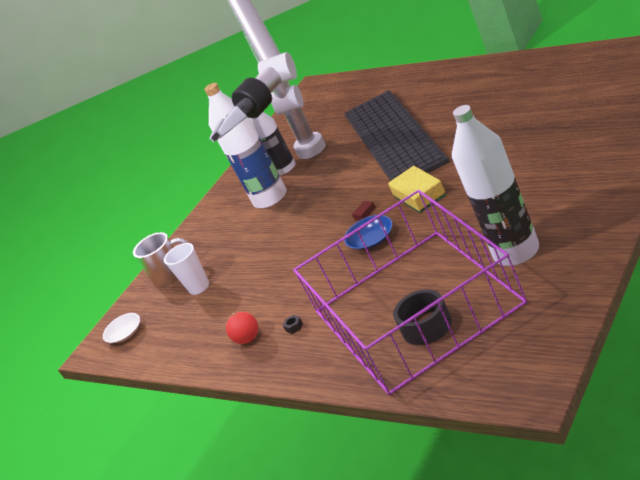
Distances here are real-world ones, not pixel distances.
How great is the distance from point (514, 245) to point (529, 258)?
4.5cm

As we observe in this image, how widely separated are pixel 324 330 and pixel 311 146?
669 mm

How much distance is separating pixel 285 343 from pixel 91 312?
6.192 feet

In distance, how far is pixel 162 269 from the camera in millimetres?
2230

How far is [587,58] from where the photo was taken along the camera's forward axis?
2288mm

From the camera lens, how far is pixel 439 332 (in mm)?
1737

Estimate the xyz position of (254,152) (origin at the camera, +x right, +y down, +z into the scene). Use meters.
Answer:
(-0.148, -0.198, 2.280)

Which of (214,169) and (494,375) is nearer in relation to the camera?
(494,375)

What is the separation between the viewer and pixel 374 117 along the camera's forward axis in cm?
244.7

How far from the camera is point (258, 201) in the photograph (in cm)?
234.8

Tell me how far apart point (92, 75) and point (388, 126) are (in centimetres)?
335.6

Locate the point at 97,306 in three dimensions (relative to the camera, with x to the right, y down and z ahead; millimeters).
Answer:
(-808, 241, 3654)

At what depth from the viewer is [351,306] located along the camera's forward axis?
6.293ft

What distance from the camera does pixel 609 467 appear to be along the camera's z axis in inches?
86.53

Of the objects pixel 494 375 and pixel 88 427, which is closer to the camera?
pixel 494 375

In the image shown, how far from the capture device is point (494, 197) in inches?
68.26

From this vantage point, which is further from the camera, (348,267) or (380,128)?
(380,128)
